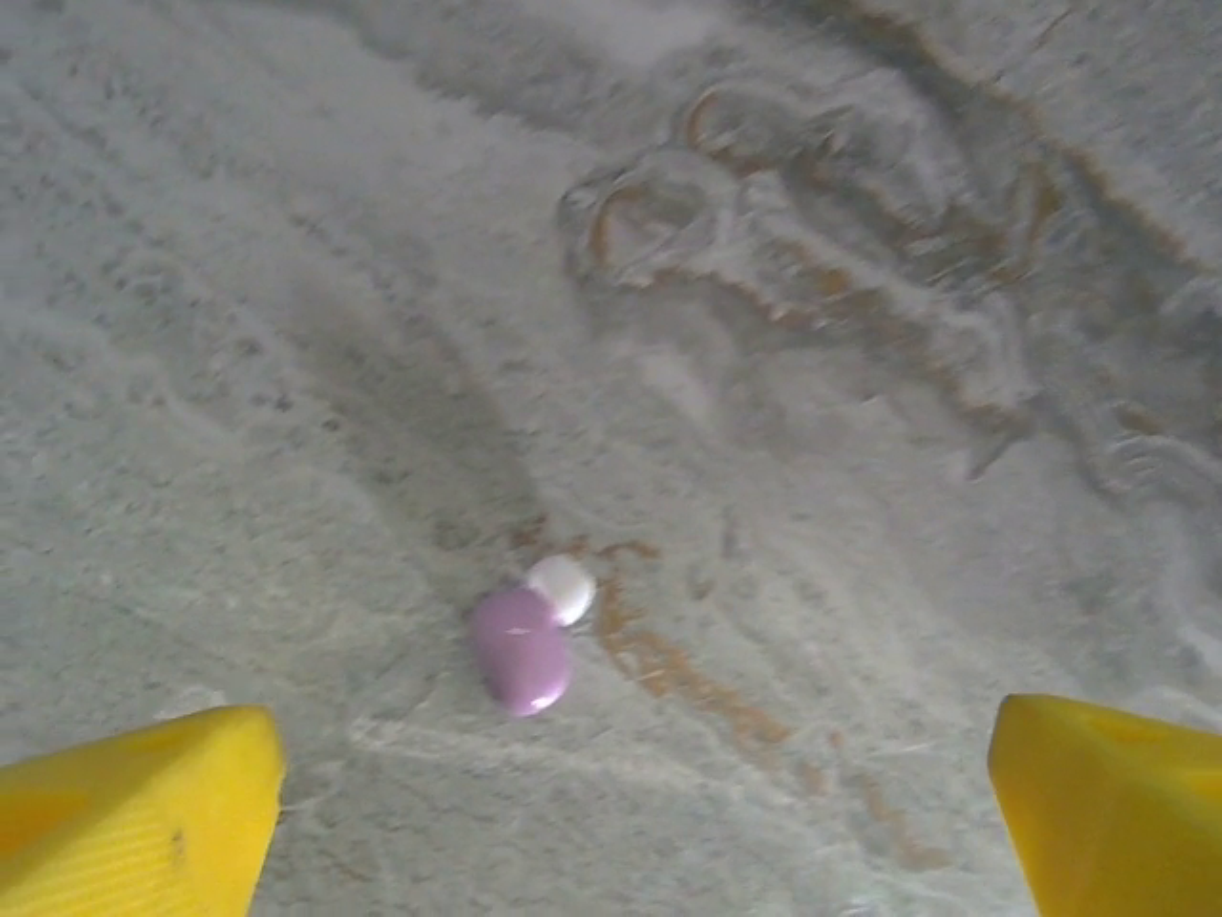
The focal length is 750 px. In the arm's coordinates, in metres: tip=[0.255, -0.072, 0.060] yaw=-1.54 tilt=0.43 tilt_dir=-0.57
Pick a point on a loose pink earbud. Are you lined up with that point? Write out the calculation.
Loose pink earbud: pixel (520, 650)
Spot straight below the gripper: (574, 640)
Gap right in the image ~ -0.009 m
Gap up in the image ~ -0.001 m
Image right, in the arm's axes = (cos(yaw), sin(yaw)) = (cos(-1.54), sin(-1.54)) = (0.031, -1.000)
Image up, in the arm's axes = (-sin(yaw), cos(yaw)) = (1.000, 0.031)
Move = gap right * image right + gap up * image up = -0.009 * (0.031, -1.000) + (-0.001) * (1.000, 0.031) = (-0.001, 0.009) m
Goal = tip + move = (0.255, -0.072) + (-0.001, 0.009) = (0.254, -0.063) m
Length of the move = sqrt((-0.001)**2 + 0.009**2) = 0.009 m
Lined up (within 0.02 m)? 0.009 < 0.02, so yes
